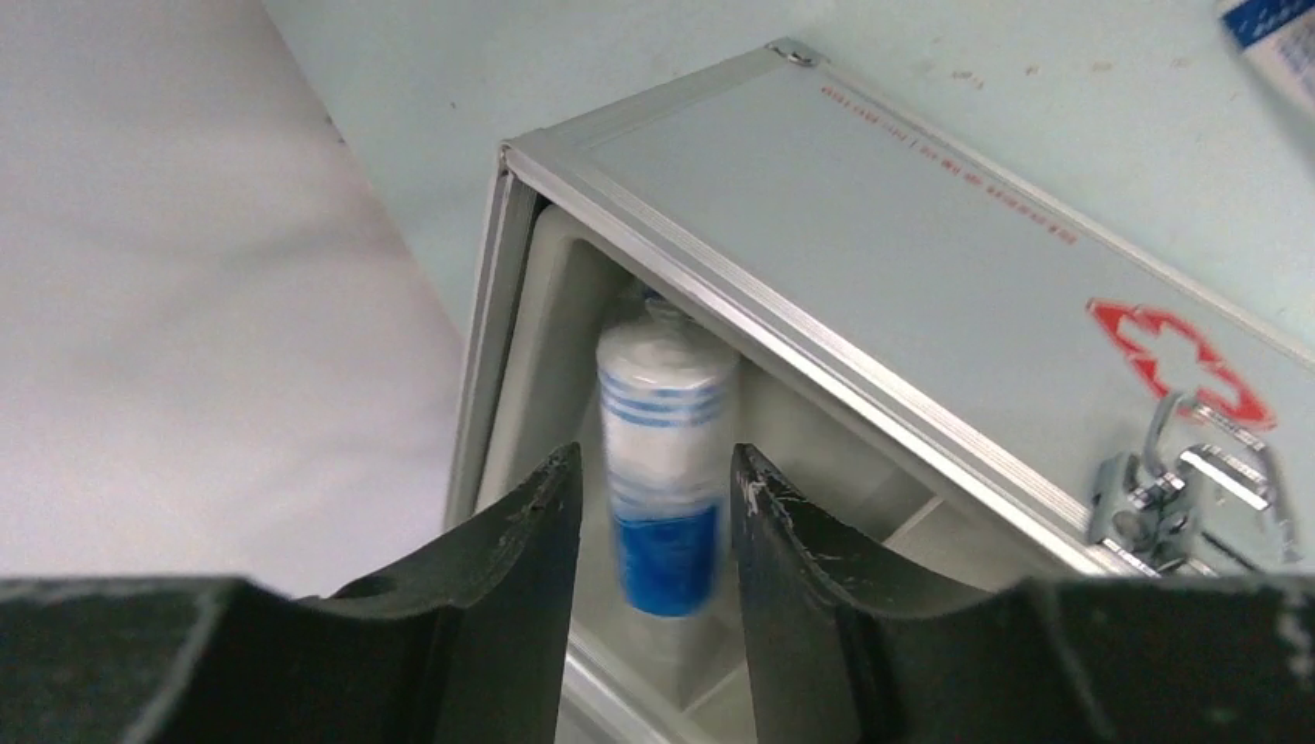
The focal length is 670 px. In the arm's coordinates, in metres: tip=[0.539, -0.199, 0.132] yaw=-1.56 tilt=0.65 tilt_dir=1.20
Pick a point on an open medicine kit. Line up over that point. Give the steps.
Open medicine kit: pixel (931, 233)
Where the gripper would land: (849, 267)
Error right in the image ~ 0.035 m
Error up in the image ~ 0.046 m
Image right, in the arm's axes = (cos(yaw), sin(yaw)) = (cos(-1.56), sin(-1.56)) = (0.011, -1.000)
Image up, in the arm's axes = (-sin(yaw), cos(yaw)) = (1.000, 0.011)
Move = error right * image right + error up * image up = 0.035 * (0.011, -1.000) + 0.046 * (1.000, 0.011) = (0.046, -0.034) m
Target = tip + move = (0.539, -0.199) + (0.046, -0.034) = (0.585, -0.233) m
Distance to move = sqrt(0.046**2 + (-0.034)**2) = 0.057 m
Lined up before moving (within 0.02 m)? 0.057 >= 0.02, so no
